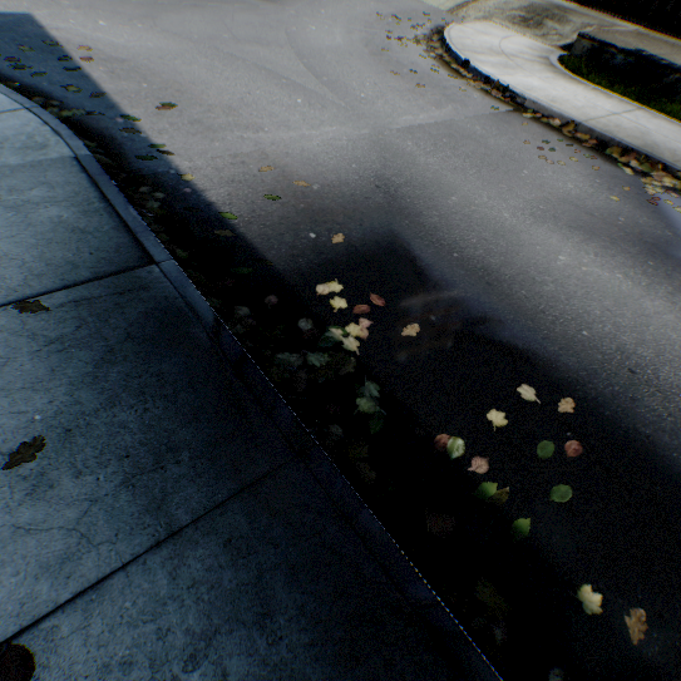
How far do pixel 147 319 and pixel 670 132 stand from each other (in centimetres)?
991

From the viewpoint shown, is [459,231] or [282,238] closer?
[282,238]

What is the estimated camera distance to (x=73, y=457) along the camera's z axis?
2061 mm

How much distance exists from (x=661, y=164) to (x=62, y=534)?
876cm

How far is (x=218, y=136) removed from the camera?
5060 millimetres

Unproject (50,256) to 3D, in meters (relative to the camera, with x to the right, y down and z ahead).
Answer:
(-2.04, -0.59, 2.99)

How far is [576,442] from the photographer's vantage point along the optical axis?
8.88ft

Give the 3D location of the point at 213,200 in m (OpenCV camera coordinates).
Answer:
(-1.24, -1.39, 4.12)

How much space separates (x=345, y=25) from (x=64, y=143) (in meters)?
8.71

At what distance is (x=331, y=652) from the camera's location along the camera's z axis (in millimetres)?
1635

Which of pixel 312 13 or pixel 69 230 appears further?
pixel 312 13

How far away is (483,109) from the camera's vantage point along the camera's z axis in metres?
7.33

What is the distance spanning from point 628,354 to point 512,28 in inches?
526

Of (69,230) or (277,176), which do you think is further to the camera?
(277,176)

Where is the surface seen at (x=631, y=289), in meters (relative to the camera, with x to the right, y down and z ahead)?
(3.10, -0.54, 4.09)

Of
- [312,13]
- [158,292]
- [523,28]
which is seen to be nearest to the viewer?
[158,292]

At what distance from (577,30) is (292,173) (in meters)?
13.0

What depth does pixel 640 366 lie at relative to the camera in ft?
10.9

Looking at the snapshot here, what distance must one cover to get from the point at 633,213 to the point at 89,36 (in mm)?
8601

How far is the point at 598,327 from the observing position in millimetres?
3591

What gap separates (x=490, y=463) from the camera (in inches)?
99.5

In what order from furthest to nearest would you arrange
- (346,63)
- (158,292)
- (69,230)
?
1. (346,63)
2. (69,230)
3. (158,292)

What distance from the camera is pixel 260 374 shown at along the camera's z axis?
99.7 inches
